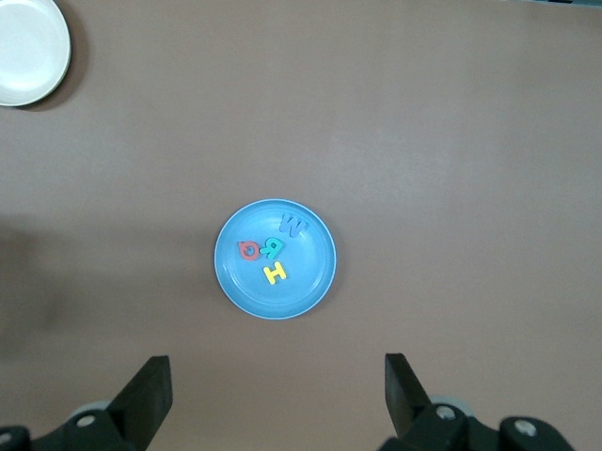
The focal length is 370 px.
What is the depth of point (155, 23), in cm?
59.2
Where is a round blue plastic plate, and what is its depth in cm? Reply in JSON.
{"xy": [275, 248], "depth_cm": 60.5}
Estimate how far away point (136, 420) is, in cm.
11.8
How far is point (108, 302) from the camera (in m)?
0.63
